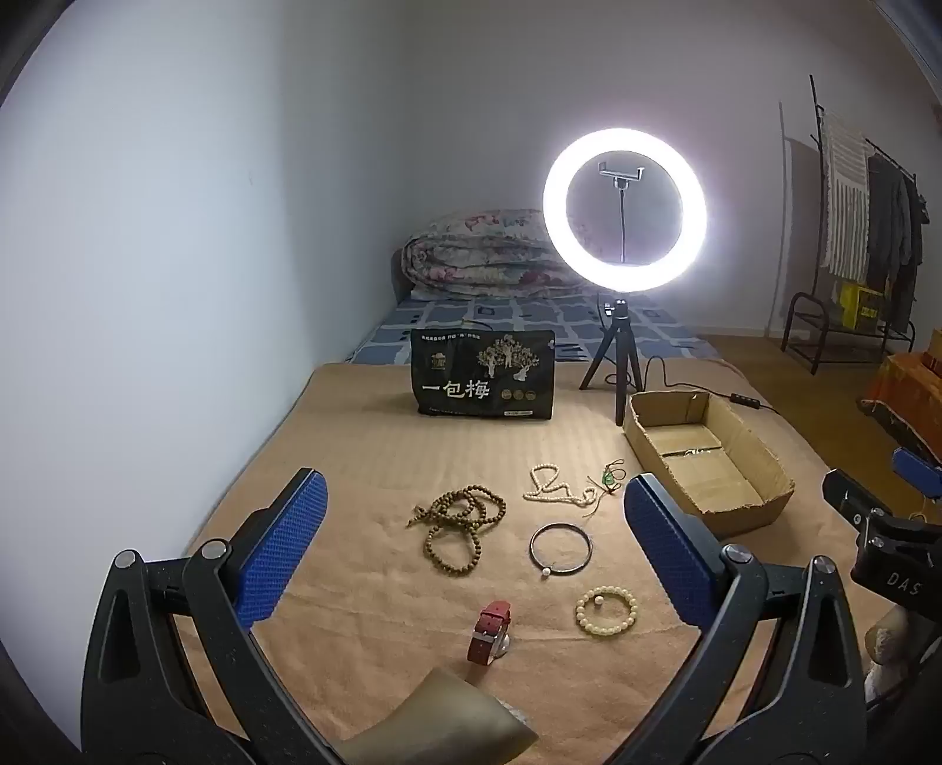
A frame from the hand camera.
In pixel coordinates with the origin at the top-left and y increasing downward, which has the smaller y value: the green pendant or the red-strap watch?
the green pendant

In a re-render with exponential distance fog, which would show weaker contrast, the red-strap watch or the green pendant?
the green pendant

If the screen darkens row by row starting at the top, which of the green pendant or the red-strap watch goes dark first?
the green pendant

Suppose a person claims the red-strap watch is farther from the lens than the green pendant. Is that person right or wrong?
wrong

